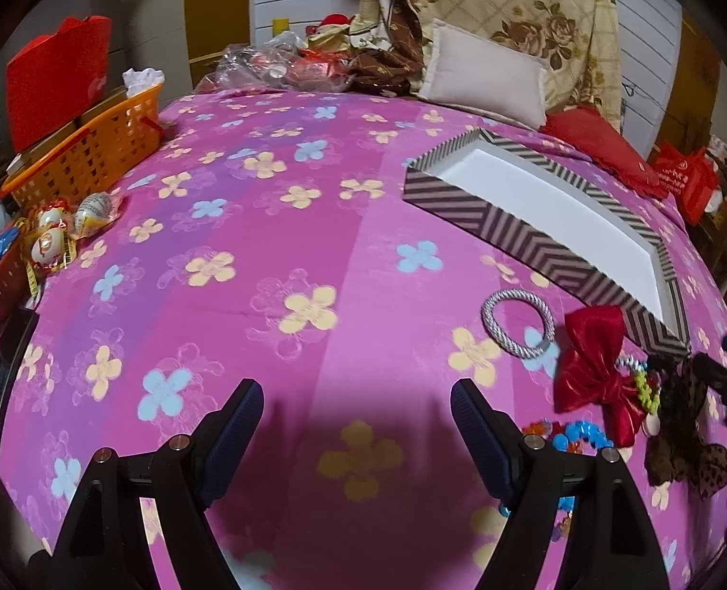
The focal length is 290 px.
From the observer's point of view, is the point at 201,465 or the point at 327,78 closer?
the point at 201,465

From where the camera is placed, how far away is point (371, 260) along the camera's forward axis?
0.699ft

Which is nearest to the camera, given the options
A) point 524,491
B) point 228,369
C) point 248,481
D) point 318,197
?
point 524,491

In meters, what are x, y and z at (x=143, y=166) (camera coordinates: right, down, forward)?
(-0.339, -0.204, 0.328)

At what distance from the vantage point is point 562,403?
0.14 meters

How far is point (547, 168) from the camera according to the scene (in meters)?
0.33

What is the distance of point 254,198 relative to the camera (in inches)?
10.22

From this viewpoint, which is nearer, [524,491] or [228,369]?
[524,491]

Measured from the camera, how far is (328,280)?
19.9 centimetres

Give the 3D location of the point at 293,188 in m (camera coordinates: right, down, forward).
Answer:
(-0.069, -0.105, 0.271)

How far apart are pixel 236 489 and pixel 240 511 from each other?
0.01 metres

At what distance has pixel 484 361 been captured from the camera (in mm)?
165

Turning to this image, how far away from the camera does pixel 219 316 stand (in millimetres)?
174

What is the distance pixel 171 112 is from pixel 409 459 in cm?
73.9

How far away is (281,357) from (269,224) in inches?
4.92

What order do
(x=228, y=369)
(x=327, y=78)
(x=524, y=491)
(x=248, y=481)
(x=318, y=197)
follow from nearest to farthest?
1. (x=524, y=491)
2. (x=248, y=481)
3. (x=228, y=369)
4. (x=318, y=197)
5. (x=327, y=78)

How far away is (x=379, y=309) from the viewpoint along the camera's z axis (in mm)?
186

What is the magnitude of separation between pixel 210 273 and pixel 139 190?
217 mm

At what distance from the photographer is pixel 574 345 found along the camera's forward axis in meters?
0.16

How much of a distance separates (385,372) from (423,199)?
0.546 feet

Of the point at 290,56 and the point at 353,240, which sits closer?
the point at 353,240

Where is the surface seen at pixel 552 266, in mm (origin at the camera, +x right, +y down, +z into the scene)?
(155, -25, 205)

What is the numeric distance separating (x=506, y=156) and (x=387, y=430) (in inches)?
15.04
